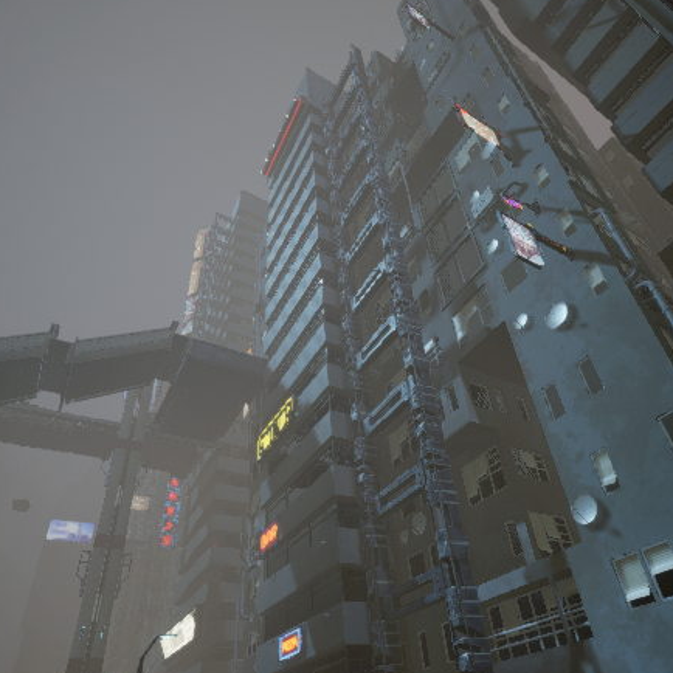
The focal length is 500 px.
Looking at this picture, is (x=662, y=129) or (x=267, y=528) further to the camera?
(x=267, y=528)

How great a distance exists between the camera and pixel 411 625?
18591mm

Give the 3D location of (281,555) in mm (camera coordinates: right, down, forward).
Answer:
(-2896, 11604, 25185)

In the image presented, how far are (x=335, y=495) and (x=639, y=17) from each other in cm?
2206

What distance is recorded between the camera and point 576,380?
15.5 meters

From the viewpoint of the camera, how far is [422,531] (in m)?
19.7

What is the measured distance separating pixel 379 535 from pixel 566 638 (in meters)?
8.41

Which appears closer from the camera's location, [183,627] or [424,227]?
[424,227]

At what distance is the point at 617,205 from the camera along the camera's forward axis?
29228 millimetres

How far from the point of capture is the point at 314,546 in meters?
21.6

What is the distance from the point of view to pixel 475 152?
83.6 feet

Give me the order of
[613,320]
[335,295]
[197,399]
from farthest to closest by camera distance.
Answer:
[197,399]
[335,295]
[613,320]

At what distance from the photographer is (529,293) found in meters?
18.7

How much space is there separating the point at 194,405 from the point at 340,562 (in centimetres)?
2346

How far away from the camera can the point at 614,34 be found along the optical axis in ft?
71.3

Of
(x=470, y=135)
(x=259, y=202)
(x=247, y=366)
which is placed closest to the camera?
(x=470, y=135)

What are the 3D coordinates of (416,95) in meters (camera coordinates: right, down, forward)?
(5.81, -16.82, 37.30)

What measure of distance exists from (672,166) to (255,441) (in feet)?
103

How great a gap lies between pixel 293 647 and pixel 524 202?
21248 millimetres

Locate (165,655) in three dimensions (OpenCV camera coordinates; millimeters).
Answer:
(-16095, 29983, 44594)

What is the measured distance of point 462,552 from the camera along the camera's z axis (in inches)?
606

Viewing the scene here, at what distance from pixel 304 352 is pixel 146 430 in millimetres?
26456
